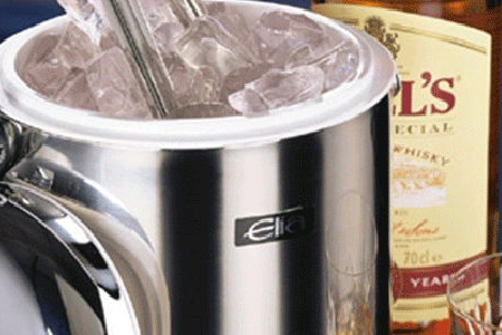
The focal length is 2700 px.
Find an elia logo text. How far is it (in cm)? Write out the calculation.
Pixel: (272, 227)
Edge pixels: (234, 233), (309, 221)
Apparent size = √((309 − 234)² + (233 − 221)²) = 76 px
Actual size ≈ 2.4 cm
Distance = focal length × actual size ÷ apparent size = 2700 × 2.4 ÷ 76 = 85.3 cm
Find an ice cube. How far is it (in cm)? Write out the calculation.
Pixel: (279, 89)
Edge pixels: (231, 104), (322, 76)
Apparent size = √((322 − 231)² + (104 − 76)²) = 95 px
Actual size ≈ 3.2 cm
Distance = focal length × actual size ÷ apparent size = 2700 × 3.2 ÷ 95 = 90.9 cm
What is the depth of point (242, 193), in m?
0.861
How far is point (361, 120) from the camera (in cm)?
89.1
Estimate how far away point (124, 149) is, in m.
0.852
